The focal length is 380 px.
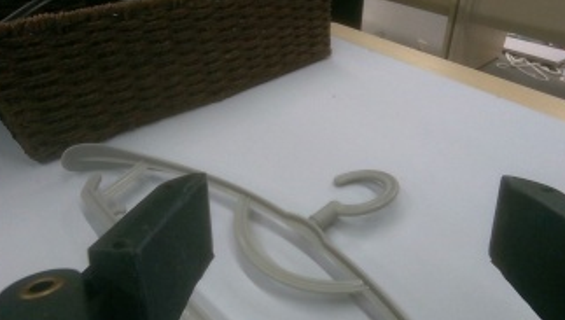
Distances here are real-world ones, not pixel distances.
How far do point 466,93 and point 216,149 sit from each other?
29.4cm

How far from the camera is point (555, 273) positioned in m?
0.07

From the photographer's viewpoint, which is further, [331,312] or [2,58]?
[2,58]

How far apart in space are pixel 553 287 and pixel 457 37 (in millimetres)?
1811

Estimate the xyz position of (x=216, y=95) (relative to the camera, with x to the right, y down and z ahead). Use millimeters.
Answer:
(-75, -74, 445)

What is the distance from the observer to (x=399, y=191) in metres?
0.31

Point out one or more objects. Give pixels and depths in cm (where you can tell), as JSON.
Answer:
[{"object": "basket", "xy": [163, 55], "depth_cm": 39.0}, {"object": "hanger", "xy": [296, 228]}]

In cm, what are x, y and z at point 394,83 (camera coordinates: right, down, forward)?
(13.9, -9.5, 46.2)

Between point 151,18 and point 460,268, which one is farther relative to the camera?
point 151,18

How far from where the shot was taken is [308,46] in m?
0.50

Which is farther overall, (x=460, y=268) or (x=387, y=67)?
(x=387, y=67)

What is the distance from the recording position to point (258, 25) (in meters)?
0.44

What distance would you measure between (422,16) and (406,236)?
1926 millimetres

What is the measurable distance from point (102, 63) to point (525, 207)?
36.8 centimetres

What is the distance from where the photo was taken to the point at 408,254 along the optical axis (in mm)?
259

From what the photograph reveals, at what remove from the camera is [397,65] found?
0.50 metres

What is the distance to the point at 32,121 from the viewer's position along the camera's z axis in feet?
1.16

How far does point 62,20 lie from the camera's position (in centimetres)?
32.9
